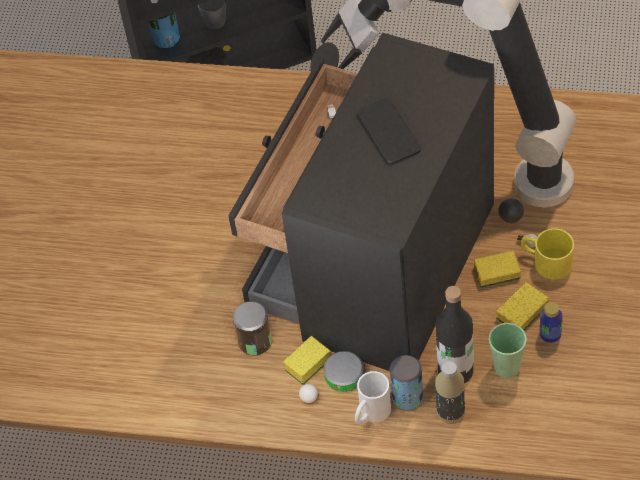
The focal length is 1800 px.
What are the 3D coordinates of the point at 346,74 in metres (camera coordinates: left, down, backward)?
(-0.057, -0.357, -3.870)

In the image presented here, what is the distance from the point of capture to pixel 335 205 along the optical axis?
138.29 inches

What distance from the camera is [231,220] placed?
366.8cm

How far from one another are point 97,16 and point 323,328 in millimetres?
2100

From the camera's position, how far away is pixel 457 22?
545.1 cm

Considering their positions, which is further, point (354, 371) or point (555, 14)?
point (555, 14)

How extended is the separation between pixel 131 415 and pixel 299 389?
1.187 ft

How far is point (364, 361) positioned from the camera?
3847 millimetres

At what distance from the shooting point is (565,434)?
3715mm

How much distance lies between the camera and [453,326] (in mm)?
3635

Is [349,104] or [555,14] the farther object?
[555,14]

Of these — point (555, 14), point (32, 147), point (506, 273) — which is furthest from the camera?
point (555, 14)

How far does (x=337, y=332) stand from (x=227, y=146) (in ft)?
2.13

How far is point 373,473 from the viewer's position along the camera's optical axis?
180.69 inches

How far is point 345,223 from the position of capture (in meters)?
3.49

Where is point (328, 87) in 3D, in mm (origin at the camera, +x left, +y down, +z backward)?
(-19, -333, -3921)

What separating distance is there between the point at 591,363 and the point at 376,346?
18.10 inches
